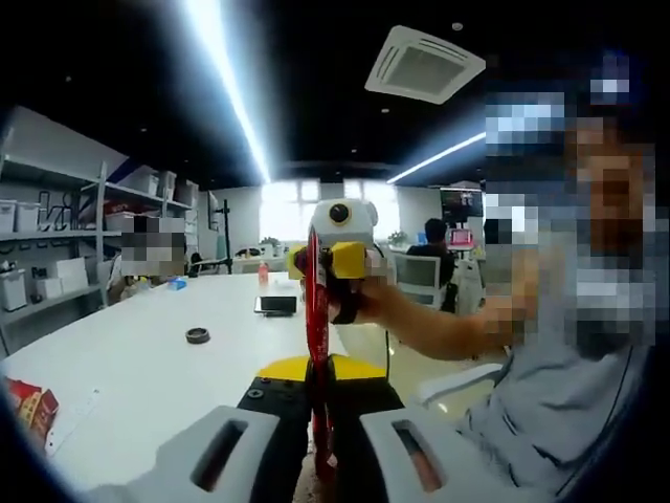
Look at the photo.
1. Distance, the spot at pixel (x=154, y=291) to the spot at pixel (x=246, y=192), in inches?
Around 175.6 in.
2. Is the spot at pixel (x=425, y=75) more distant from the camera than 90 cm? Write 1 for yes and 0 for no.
1
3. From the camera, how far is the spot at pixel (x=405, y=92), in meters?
Around 1.723 m.
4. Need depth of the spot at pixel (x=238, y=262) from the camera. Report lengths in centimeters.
296.6 cm, roughly.
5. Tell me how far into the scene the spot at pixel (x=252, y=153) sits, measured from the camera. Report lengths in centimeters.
Approximately 350.6 cm.
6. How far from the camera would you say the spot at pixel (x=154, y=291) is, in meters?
Maybe 1.121 m.
